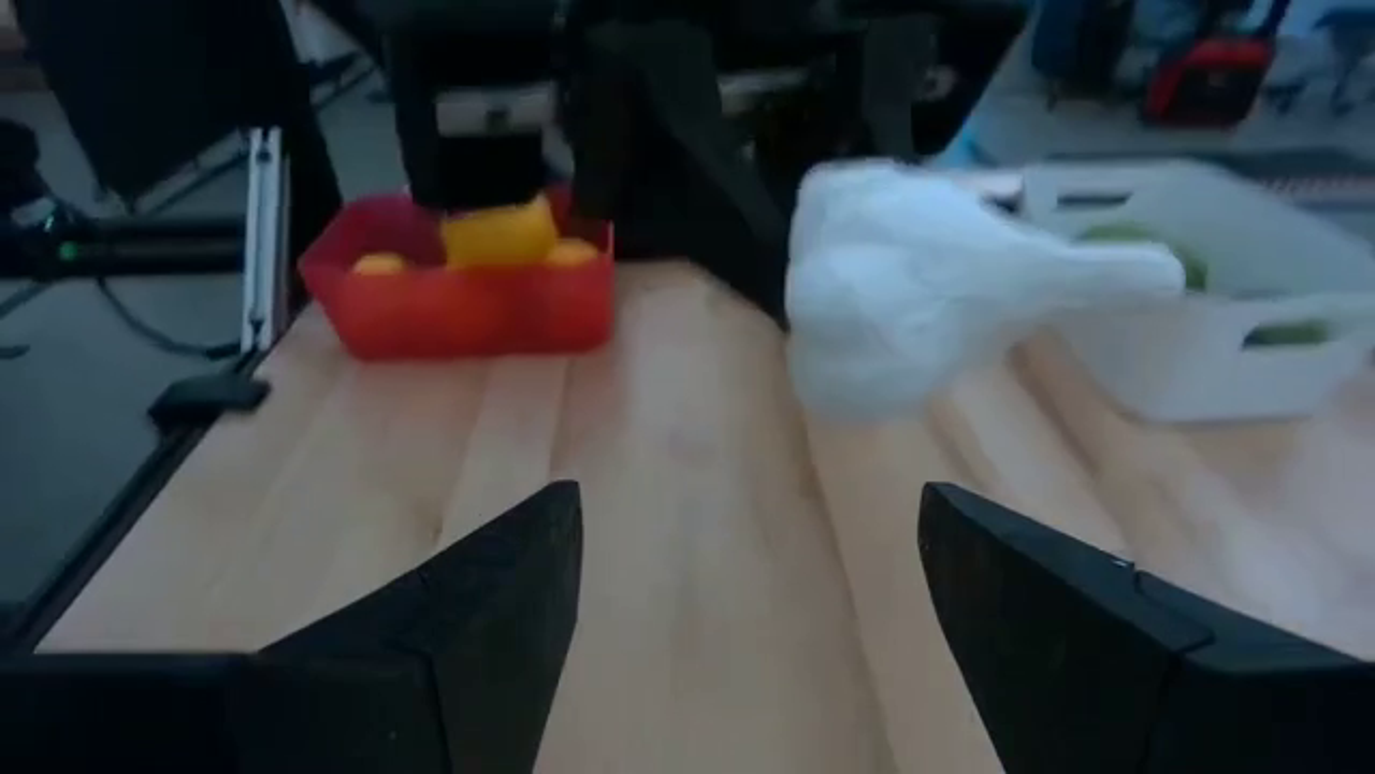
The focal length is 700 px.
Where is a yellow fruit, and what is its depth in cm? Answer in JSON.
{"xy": [503, 235], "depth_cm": 40.5}
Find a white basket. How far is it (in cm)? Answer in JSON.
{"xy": [1163, 353], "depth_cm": 36.5}
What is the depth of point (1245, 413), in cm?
38.5
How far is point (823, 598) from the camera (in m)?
0.297
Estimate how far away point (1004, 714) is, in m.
0.083
